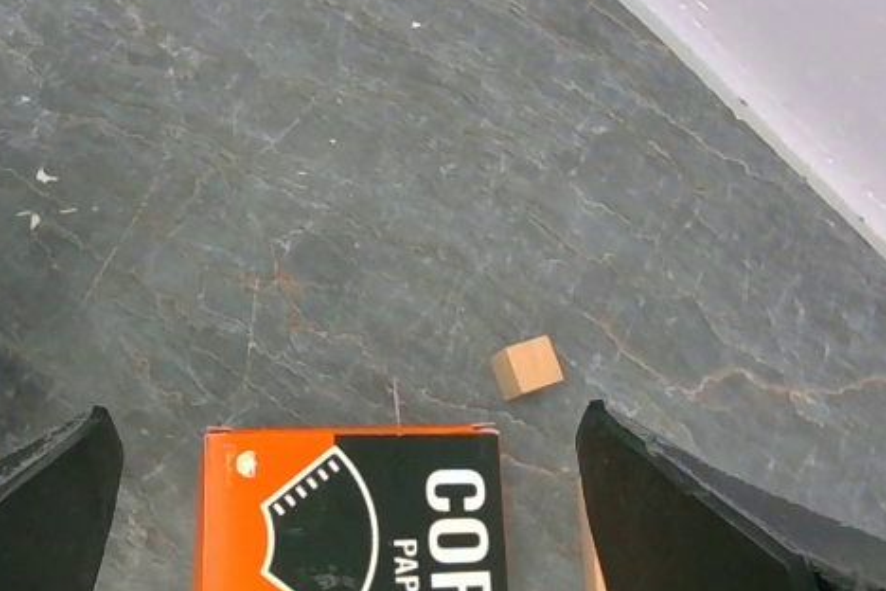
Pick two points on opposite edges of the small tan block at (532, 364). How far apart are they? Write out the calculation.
Real size ≈ 3.2 cm
Edges: (497, 378), (556, 356)
Apparent size = √((556 - 497)² + (378 - 356)²) = 63 px
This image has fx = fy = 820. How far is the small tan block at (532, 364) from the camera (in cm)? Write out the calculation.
Depth = focal length · real size / apparent size = 820 · 3.2 / 63 = 41.7 cm
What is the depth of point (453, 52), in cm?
49.0
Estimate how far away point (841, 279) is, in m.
0.500
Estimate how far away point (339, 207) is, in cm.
44.9
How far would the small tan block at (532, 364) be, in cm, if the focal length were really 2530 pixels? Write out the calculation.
Depth = focal length · real size / apparent size = 2530 · 3.2 / 63 = 128.5 cm
